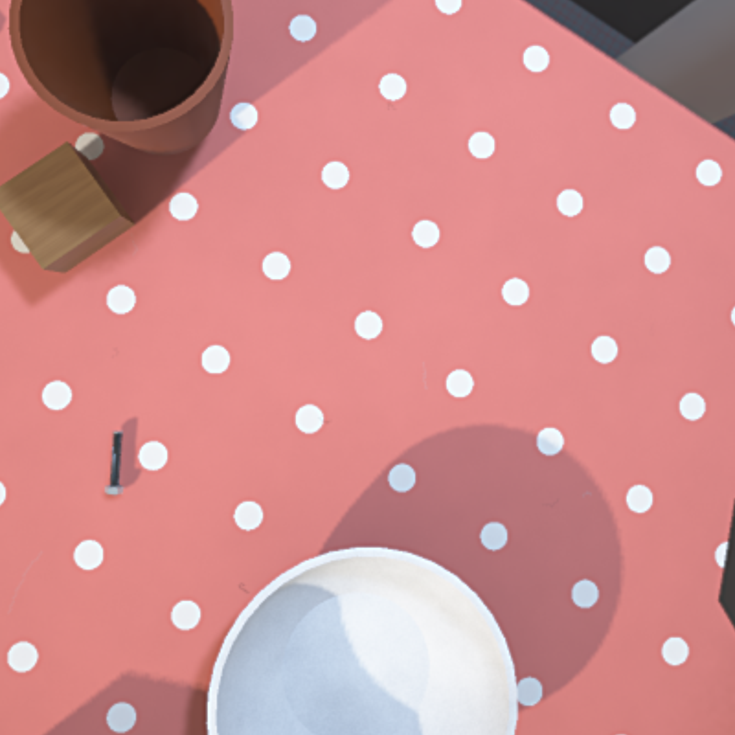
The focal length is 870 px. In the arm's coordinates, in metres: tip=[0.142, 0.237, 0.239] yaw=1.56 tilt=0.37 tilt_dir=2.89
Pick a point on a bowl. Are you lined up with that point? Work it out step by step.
Bowl: pixel (364, 656)
Spot straight below the gripper: (296, 371)
Gap right in the image ≈ 0.029 m
Gap up in the image ≈ -0.112 m
Image right, in the arm's axes = (cos(yaw), sin(yaw)) = (cos(1.56), sin(1.56)) = (0.011, 1.000)
Image up, in the arm's axes = (-sin(yaw), cos(yaw)) = (-1.000, 0.011)
Move = gap right × image right + gap up × image up = 0.029 × (0.011, 1.000) + (-0.112) × (-1.000, 0.011) = (0.112, 0.028) m
Goal = tip + move = (0.142, 0.237) + (0.112, 0.028) = (0.254, 0.265) m
Distance to move = √(0.112² + 0.028²) = 0.115 m
Lined up (within 0.02 m)? 0.115 ≥ 0.02, so no
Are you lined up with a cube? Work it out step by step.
Cube: pixel (61, 208)
Spot straight below the gripper: (296, 371)
Gap right in the image ≈ -0.089 m
Gap up in the image ≈ 0.060 m
Image right, in the arm's axes = (cos(yaw), sin(yaw)) = (cos(1.56), sin(1.56)) = (0.011, 1.000)
Image up, in the arm's axes = (-sin(yaw), cos(yaw)) = (-1.000, 0.011)
Move = gap right × image right + gap up × image up = -0.089 × (0.011, 1.000) + 0.060 × (-1.000, 0.011) = (-0.061, -0.088) m
Goal = tip + move = (0.142, 0.237) + (-0.061, -0.088) = (0.081, 0.149) m
Distance to move = √((-0.061)² + (-0.088)²) = 0.107 m
Lined up (within 0.02 m)? 0.107 ≥ 0.02, so no
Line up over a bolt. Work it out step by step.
Bolt: pixel (116, 465)
Spot straight below the gripper: (296, 371)
Gap right in the image ≈ -0.070 m
Gap up in the image ≈ -0.037 m
Image right, in the arm's axes = (cos(yaw), sin(yaw)) = (cos(1.56), sin(1.56)) = (0.011, 1.000)
Image up, in the arm's axes = (-sin(yaw), cos(yaw)) = (-1.000, 0.011)
Move = gap right × image right + gap up × image up = -0.070 × (0.011, 1.000) + (-0.037) × (-1.000, 0.011) = (0.036, -0.070) m
Goal = tip + move = (0.142, 0.237) + (0.036, -0.070) = (0.178, 0.167) m
Distance to move = √(0.036² + (-0.070)²) = 0.079 m
Lined up before moving (within 0.02 m)? 0.079 ≥ 0.02, so no
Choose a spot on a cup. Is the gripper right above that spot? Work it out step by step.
Cup: pixel (125, 32)
Spot straight below the gripper: (296, 371)
Gap right in the image ≈ -0.069 m
Gap up in the image ≈ 0.129 m
Image right, in the arm's axes = (cos(yaw), sin(yaw)) = (cos(1.56), sin(1.56)) = (0.011, 1.000)
Image up, in the arm's axes = (-sin(yaw), cos(yaw)) = (-1.000, 0.011)
Move = gap right × image right + gap up × image up = -0.069 × (0.011, 1.000) + 0.129 × (-1.000, 0.011) = (-0.130, -0.068) m
Goal = tip + move = (0.142, 0.237) + (-0.130, -0.068) = (0.012, 0.169) m
Distance to move = √((-0.130)² + (-0.068)²) = 0.147 m
Lined up (within 0.02 m)? 0.147 ≥ 0.02, so no
